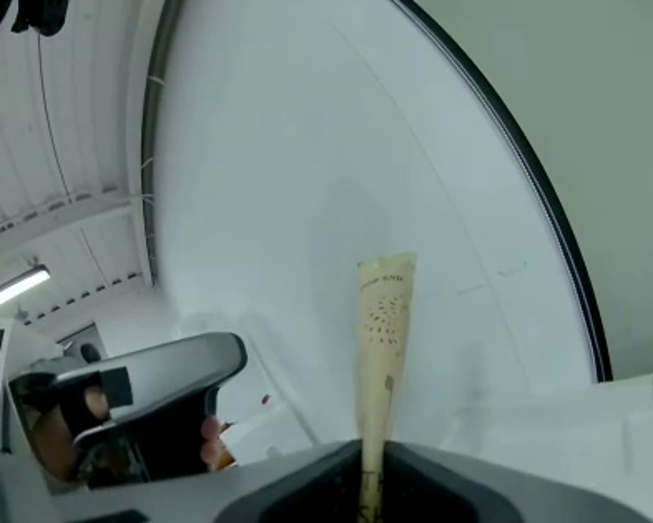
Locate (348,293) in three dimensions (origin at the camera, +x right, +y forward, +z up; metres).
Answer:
(0.044, 0.520, -0.065)

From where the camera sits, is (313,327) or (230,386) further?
(230,386)

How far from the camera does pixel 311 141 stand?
50.6 cm

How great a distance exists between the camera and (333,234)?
0.52m

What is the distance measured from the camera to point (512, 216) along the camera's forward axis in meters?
0.26

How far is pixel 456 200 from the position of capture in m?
0.31

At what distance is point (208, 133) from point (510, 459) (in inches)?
46.65

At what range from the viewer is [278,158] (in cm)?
59.9

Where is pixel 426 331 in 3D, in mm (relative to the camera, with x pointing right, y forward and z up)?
(169, 391, -116)

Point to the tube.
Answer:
[379, 347]

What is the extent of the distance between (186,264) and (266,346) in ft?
3.24

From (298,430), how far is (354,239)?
2.671 feet

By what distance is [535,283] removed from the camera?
244mm

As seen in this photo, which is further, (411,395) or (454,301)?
(411,395)

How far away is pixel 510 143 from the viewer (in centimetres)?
25.7

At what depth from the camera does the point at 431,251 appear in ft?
1.18

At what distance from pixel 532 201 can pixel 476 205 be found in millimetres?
72

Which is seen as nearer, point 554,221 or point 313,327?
point 554,221
